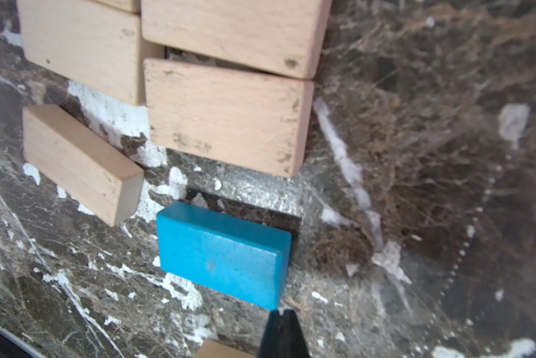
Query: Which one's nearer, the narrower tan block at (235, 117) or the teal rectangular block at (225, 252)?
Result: The narrower tan block
